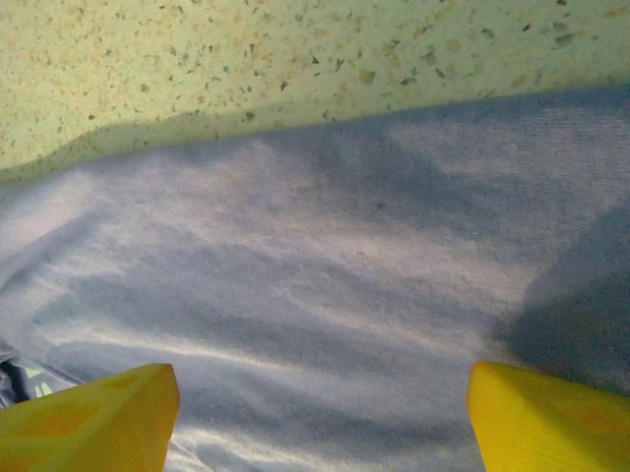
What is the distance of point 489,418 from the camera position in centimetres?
8.3

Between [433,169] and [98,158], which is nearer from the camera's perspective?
[433,169]

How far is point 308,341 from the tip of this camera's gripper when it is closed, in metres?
0.04

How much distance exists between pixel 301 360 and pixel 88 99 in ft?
0.47

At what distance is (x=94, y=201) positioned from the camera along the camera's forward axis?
17.6 cm

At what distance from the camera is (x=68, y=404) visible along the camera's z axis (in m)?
0.07

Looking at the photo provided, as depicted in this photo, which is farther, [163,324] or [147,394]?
[163,324]

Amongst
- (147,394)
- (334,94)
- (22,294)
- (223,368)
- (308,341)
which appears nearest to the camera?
(147,394)

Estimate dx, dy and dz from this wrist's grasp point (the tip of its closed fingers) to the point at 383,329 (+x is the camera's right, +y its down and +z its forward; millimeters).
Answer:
(18, -8, 19)

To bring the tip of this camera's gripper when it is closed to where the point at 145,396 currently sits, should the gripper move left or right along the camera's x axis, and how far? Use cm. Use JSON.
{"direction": "left", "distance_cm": 3.7}

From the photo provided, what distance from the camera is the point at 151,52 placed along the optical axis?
13.8 centimetres

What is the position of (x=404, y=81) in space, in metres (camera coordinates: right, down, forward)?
(0.021, -0.039, 0.093)

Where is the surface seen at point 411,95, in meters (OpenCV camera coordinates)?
(0.023, -0.035, 0.093)

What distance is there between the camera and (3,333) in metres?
0.27

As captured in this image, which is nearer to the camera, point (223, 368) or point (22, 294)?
point (223, 368)

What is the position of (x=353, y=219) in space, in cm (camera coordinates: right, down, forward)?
(1.1, -0.6, 10.9)

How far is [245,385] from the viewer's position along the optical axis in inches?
5.93

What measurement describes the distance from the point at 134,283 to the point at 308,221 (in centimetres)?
10.3

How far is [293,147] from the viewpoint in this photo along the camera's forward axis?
11.4 centimetres

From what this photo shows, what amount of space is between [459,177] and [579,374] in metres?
0.05

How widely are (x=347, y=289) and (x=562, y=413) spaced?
0.200ft

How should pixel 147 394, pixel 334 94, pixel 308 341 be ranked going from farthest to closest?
pixel 308 341 → pixel 334 94 → pixel 147 394

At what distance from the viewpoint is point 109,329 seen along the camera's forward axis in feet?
0.64

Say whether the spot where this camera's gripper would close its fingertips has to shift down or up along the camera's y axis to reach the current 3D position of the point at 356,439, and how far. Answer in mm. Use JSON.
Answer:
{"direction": "down", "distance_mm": 31}

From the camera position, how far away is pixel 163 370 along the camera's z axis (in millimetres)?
87

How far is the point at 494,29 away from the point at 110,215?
0.16 m

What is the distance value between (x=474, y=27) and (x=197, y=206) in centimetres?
10.4
